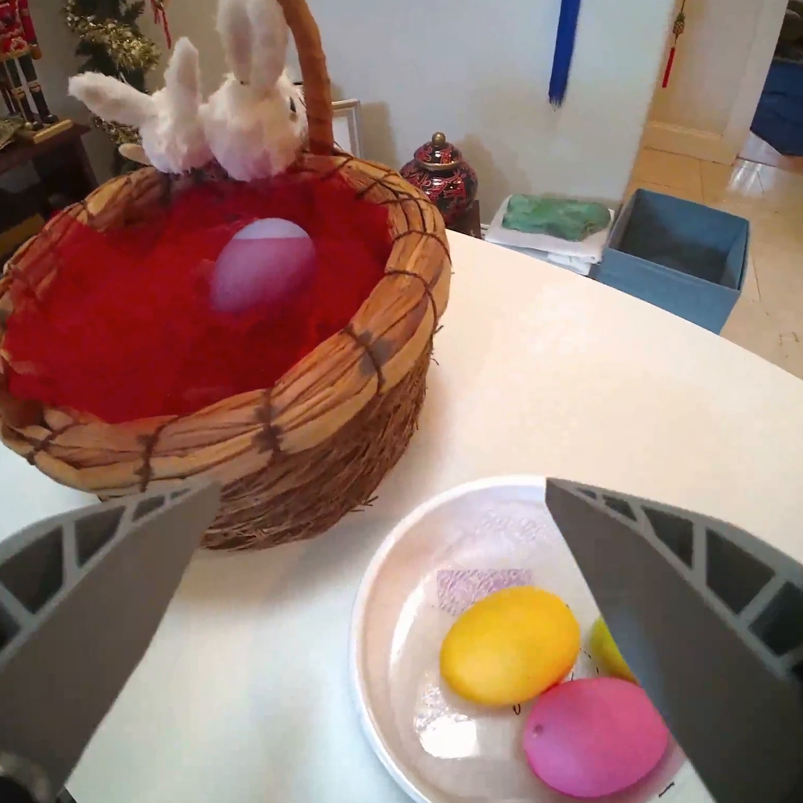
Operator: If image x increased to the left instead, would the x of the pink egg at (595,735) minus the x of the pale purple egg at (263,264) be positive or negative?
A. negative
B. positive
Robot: A. negative
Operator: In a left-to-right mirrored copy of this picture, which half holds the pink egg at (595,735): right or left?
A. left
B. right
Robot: A. left
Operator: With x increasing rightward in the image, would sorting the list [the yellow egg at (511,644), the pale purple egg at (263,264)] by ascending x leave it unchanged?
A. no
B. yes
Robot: A. no
